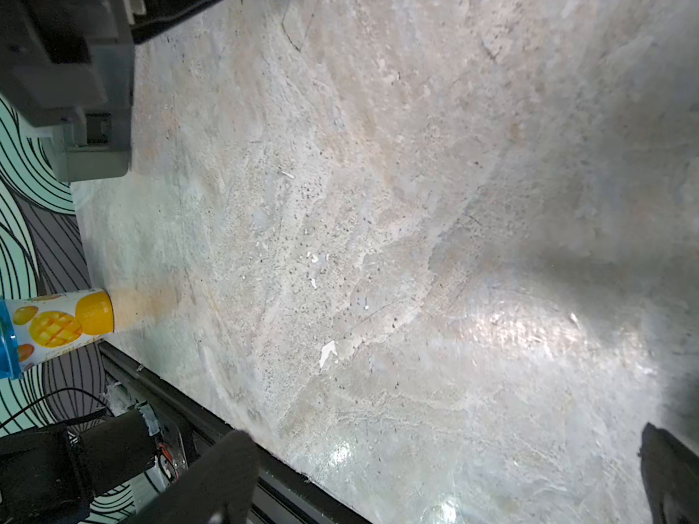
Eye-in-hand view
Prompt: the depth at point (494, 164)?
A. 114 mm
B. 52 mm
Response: A.

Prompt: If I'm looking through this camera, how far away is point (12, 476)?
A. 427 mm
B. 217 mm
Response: A.

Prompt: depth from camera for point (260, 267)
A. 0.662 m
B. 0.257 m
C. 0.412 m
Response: B.

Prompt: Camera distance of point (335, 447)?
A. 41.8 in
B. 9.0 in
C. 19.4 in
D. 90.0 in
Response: B.

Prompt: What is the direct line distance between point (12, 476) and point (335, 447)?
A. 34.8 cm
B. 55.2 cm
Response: A.

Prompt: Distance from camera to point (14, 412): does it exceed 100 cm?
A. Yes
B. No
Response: B.

